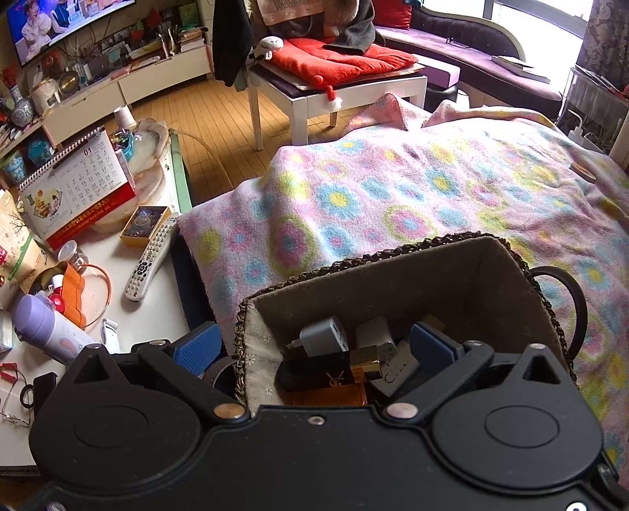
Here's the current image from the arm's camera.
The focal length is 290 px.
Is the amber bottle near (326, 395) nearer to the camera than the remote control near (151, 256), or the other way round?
amber bottle
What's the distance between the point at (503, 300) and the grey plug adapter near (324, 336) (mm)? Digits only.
158
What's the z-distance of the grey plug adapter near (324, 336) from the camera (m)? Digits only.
0.23
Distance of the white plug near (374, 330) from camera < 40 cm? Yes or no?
Yes
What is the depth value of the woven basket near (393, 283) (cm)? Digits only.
24
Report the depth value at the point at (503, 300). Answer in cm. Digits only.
22
